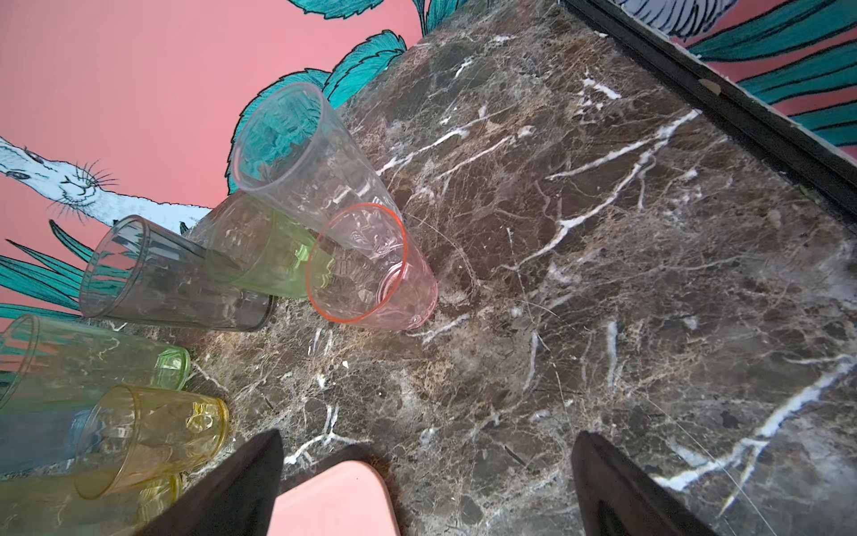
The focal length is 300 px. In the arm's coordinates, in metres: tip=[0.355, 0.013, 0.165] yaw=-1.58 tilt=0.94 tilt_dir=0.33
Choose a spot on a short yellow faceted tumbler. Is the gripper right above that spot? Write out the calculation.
Short yellow faceted tumbler: at (153, 434)
Where the gripper would land: (508, 427)
Error right in the image ~ -0.289 m
Error up in the image ~ -0.005 m
Image right, in the arm's axes = (cos(yaw), sin(yaw)) = (cos(-1.58), sin(-1.58)) = (-0.009, -1.000)
Image up, in the arm's axes = (-sin(yaw), cos(yaw)) = (1.000, -0.009)
Move = error right * image right + error up * image up = -0.289 * (-0.009, -1.000) + (-0.005) * (1.000, -0.009) = (-0.002, 0.289) m
Goal = tip + move = (0.355, 0.013) + (-0.002, 0.289) = (0.353, 0.302) m
Length of the move = sqrt((-0.002)**2 + 0.289**2) = 0.289 m
Lined up (within 0.02 m)? 0.289 >= 0.02, so no
